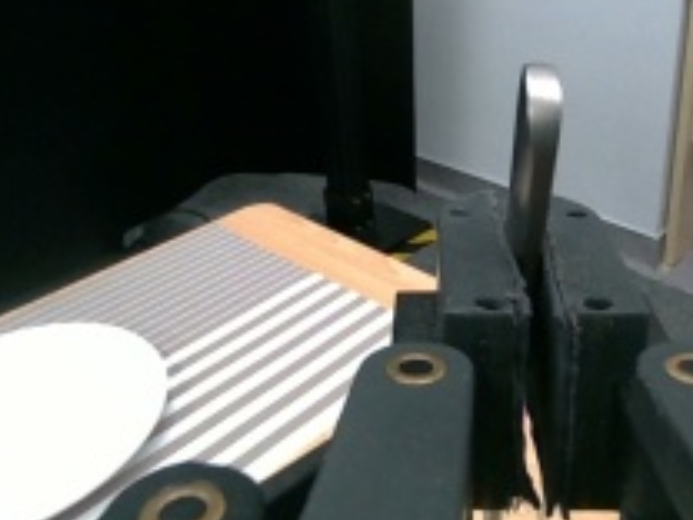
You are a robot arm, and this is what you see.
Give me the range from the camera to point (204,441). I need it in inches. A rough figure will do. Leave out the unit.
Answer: 19
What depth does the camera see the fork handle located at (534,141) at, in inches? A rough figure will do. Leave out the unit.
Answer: 3
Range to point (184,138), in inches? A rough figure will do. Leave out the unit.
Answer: 70
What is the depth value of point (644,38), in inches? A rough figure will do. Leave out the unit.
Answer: 56
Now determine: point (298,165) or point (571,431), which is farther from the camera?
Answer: point (298,165)
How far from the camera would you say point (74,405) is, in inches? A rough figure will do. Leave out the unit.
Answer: 21
